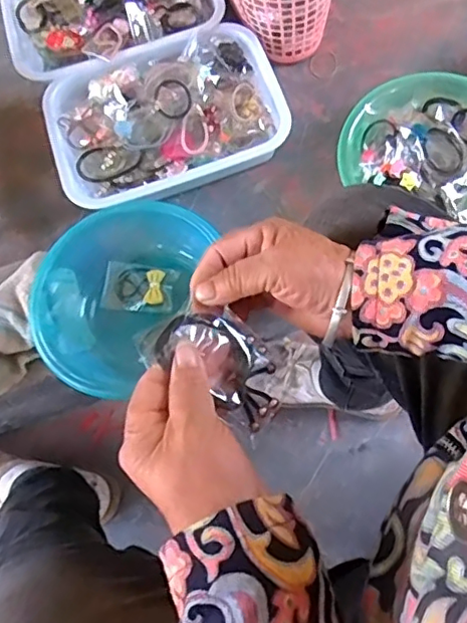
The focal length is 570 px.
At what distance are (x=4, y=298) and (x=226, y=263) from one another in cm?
41.5

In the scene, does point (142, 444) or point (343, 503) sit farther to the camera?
point (343, 503)

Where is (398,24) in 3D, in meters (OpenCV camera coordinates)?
(0.248, -0.434, 0.805)

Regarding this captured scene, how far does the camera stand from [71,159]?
0.746 m

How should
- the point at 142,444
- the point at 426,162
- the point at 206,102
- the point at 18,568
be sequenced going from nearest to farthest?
1. the point at 142,444
2. the point at 18,568
3. the point at 426,162
4. the point at 206,102

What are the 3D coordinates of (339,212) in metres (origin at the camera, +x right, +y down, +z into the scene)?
(0.080, -0.074, 0.416)

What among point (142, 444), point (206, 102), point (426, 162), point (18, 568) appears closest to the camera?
point (142, 444)

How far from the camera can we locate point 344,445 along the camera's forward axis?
0.822 meters

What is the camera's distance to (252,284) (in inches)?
13.81

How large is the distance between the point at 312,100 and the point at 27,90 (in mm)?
409

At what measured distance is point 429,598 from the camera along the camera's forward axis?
237mm

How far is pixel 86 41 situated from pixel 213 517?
69.1 centimetres

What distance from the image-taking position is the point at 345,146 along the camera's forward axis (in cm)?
69.0

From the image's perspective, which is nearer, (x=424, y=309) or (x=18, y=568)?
(x=424, y=309)

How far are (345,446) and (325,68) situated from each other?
0.547 meters

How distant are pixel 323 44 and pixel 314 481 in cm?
63.2

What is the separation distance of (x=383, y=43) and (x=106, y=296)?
535 mm

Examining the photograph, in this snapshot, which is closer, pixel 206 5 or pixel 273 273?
pixel 273 273

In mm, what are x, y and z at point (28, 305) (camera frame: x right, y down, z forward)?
(-226, -10, 690)

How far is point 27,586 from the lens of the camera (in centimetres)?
44.1

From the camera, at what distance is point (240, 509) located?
31.1 cm

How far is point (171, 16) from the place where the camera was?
79.4cm

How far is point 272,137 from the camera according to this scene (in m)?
0.716
